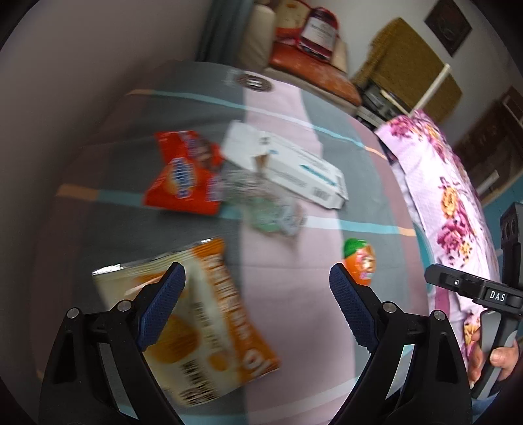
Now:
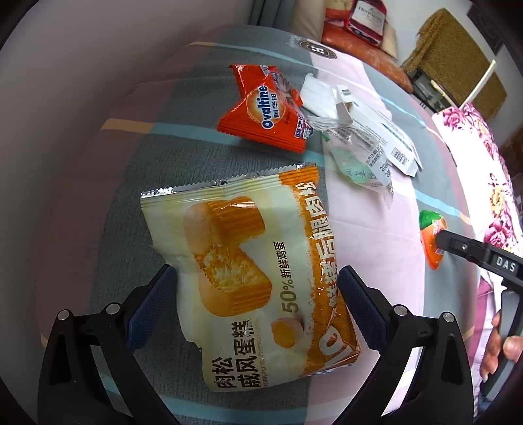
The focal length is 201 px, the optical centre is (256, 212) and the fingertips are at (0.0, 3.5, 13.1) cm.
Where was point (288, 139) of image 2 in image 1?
[202, 204]
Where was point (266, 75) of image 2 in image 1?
[185, 142]
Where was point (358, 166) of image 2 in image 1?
[267, 218]
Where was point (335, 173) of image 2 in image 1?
[250, 224]
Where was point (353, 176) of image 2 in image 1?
[265, 226]
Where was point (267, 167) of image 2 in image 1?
[188, 231]
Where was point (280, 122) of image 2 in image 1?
[195, 189]
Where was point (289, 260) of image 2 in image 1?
[206, 314]
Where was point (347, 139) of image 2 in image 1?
[253, 198]
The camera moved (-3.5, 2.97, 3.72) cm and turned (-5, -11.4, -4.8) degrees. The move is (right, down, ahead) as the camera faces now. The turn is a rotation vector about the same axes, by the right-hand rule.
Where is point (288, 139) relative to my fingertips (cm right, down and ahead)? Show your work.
Match in image 1: (202, 204)
Lens distortion: too large to triangulate
Depth by eye: about 14.1 cm
Right of the camera: about 2.4 cm
Down from the camera: about -5.5 cm
Offset = (right, down, depth) - fingertips = (2.4, -5.5, 14.1) - (0.0, 3.5, 13.1) = (2.4, -9.0, 1.0) cm
Between the fingers? no
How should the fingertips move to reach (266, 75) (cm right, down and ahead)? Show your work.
Match in image 1: (185, 142)
Lens distortion: too large to triangulate
Depth by eye: about 13.8 cm
Right of the camera: about 0.9 cm
Down from the camera: about -11.4 cm
Offset = (right, down, depth) - fingertips = (0.9, -11.4, 13.8) - (0.0, 3.5, 13.1) = (0.9, -14.9, 0.7) cm
Between the fingers? no
